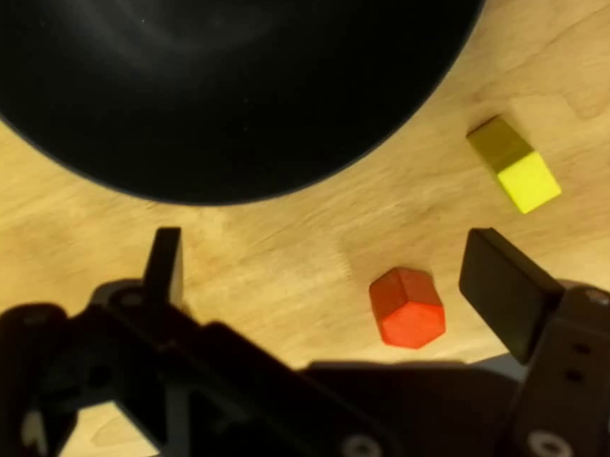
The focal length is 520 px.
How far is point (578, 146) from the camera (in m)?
0.259
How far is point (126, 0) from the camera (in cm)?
21.2
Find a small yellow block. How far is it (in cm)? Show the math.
Position in the image: (518, 166)
Endpoints: (486, 123), (544, 202)
Span in pixels = √((544 − 486)² + (202 − 123)²) = 98 px
True span ≈ 4.4 cm
Depth = focal length × true span ÷ span in pixels = 520 × 4.4 ÷ 98 = 23.3 cm
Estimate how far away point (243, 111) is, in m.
0.218
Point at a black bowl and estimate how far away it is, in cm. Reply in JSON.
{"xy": [205, 70], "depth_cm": 22.4}
